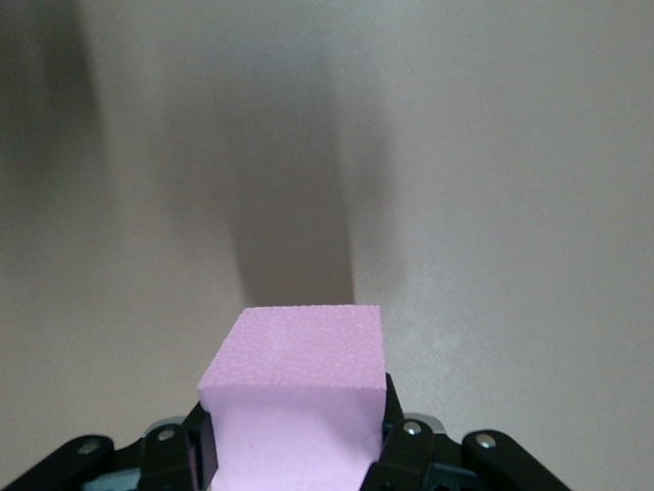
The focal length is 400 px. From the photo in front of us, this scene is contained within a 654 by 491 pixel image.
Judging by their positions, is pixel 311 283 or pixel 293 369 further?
pixel 311 283

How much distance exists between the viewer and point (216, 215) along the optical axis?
252 millimetres

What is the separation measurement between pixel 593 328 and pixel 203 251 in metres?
0.25

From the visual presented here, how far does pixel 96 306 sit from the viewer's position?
26.4 cm

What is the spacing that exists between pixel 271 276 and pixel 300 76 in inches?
4.92

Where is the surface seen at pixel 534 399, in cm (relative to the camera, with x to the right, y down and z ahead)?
(13.0, 9.7, 24.9)

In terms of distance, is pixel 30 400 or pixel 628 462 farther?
pixel 30 400

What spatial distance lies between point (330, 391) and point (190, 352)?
0.17 metres

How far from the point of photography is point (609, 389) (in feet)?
0.81

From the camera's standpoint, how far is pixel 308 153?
244mm

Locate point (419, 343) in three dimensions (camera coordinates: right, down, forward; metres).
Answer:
(0.057, 0.061, 0.251)

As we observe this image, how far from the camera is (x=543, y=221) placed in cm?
23.8

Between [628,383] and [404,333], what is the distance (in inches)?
5.61

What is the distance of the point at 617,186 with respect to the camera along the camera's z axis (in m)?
0.23

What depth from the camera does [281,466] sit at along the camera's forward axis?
12.5 centimetres

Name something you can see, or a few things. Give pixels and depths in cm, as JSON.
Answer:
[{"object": "pink block", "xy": [291, 404], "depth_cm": 12.0}]

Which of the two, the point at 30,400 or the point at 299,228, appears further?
the point at 30,400

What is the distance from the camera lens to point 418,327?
250mm
